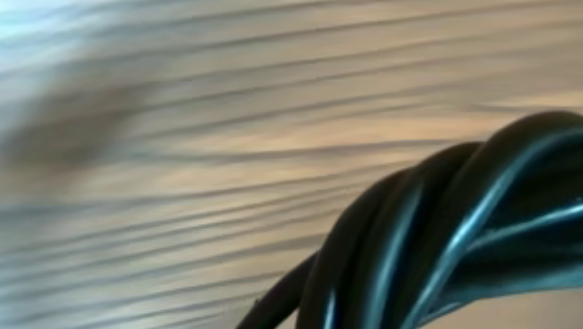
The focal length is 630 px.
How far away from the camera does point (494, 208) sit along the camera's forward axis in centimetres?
9.0

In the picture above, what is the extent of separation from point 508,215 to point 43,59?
4.52 inches

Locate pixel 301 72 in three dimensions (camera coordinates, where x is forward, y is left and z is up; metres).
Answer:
(0.191, -0.003, 0.028)

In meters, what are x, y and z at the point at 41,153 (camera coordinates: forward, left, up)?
(0.158, 0.061, 0.003)

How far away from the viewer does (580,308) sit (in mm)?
312

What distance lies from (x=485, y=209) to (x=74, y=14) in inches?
4.39

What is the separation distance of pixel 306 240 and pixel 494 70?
0.319 feet

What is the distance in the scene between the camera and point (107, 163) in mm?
167

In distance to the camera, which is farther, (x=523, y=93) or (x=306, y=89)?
(x=523, y=93)

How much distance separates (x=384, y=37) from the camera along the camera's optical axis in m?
0.204

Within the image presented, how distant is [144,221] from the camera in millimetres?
177

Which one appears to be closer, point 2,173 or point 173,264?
point 2,173

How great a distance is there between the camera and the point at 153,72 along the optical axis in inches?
6.59

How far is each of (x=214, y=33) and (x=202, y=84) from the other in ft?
0.046

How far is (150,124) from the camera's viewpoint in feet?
0.560

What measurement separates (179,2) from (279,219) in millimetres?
73

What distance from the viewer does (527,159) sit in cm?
9.2

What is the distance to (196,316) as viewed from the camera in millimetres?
193

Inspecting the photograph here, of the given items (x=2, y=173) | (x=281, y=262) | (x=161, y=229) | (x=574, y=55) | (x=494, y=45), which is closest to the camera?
(x=2, y=173)

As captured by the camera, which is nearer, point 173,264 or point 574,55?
point 173,264

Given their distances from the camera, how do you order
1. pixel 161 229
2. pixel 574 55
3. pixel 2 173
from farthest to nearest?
pixel 574 55, pixel 161 229, pixel 2 173

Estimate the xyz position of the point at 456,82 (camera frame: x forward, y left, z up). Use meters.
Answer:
(0.226, -0.060, 0.030)

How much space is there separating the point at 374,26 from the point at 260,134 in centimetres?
5.1
